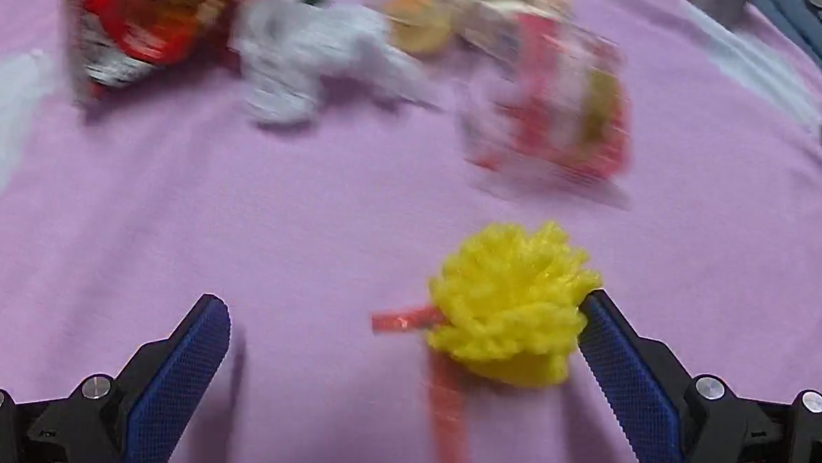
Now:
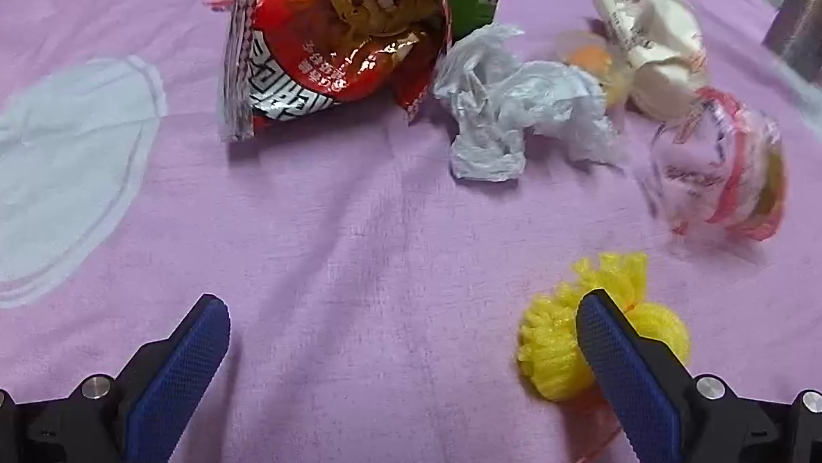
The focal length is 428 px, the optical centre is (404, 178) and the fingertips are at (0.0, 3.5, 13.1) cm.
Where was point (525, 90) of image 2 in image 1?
[308, 35]
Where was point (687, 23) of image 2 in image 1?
out of view
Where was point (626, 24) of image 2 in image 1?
out of view
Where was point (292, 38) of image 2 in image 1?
[115, 17]
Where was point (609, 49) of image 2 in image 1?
out of view
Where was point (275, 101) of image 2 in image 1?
[109, 70]
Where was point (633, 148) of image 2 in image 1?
[449, 84]
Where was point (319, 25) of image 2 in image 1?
[137, 2]
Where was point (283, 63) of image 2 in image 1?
[113, 39]
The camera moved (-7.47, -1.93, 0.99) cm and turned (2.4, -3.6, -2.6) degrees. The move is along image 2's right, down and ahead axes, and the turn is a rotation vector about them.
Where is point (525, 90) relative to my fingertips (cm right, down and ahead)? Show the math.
Same point in image 1: (308, 35)
Lens distortion: small
Corrected for the turn = (308, 35) rotated by (-2.4, 3.6, 2.6) degrees = (343, 53)
Parallax in x = 343 - 525 = -182 px
Pixels from centre = 343 - 404 = -61 px
Depth = (focal length * move right - pixels from centre * move ahead) / parallax = (428 * (-7.47) - (-61) * 0.99) / (-182) = (-3197.16 - (-60.39)) / (-182) = -3136.77 / (-182) = 17.2 cm
Right of the camera: about 5.1 cm
Down from the camera: about -3.7 cm
Offset = (right, down, depth) - fingertips = (5.1, -3.7, 17.2) - (0.0, 3.5, 13.1) = (5.1, -7.2, 4.1) cm
Between the fingers? no
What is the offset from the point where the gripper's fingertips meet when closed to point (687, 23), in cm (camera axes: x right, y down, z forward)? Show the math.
Same point in image 1: out of view, so can't triangulate
Depth: about 22.1 cm
Right of the camera: about 18.5 cm
Down from the camera: about -10.1 cm
Offset = (right, down, depth) - fingertips = (18.5, -10.1, 22.1) - (0.0, 3.5, 13.1) = (18.5, -13.6, 9.0) cm
Between the fingers? no
